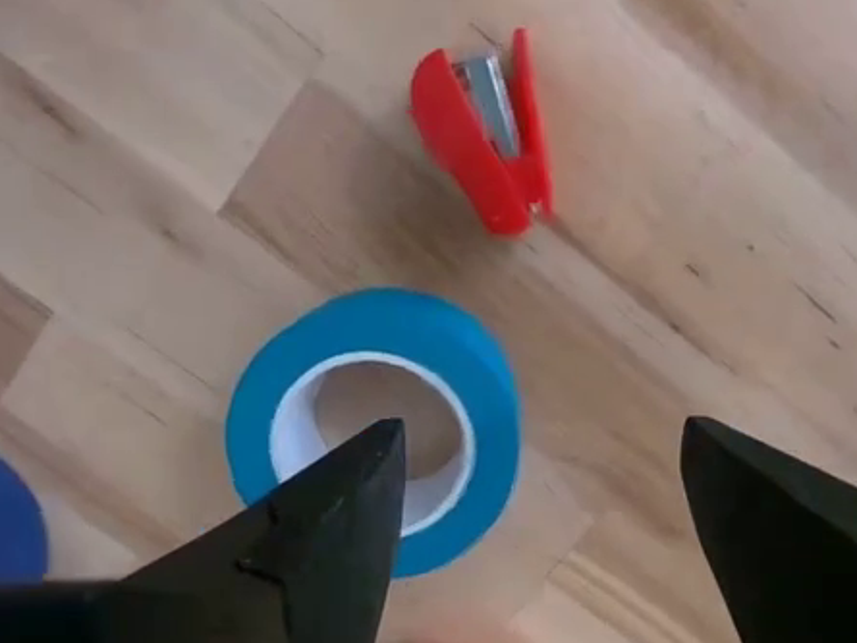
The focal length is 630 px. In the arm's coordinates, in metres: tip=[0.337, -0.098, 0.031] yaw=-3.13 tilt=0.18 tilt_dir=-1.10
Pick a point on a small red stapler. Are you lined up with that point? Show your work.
Small red stapler: pixel (487, 112)
Spot straight below the gripper: (552, 377)
Error right in the image ~ -0.015 m
Error up in the image ~ 0.059 m
Image right, in the arm's axes = (cos(yaw), sin(yaw)) = (cos(-3.13), sin(-3.13)) = (-1.000, -0.012)
Image up, in the arm's axes = (-sin(yaw), cos(yaw)) = (0.012, -1.000)
Move = error right * image right + error up * image up = -0.015 * (-1.000, -0.012) + 0.059 * (0.012, -1.000) = (0.016, -0.059) m
New position = tip + move = (0.337, -0.098) + (0.016, -0.059) = (0.353, -0.157) m
Distance to move = sqrt(0.016**2 + (-0.059)**2) = 0.061 m
Lined up (within 0.02 m)? 0.061 >= 0.02, so no
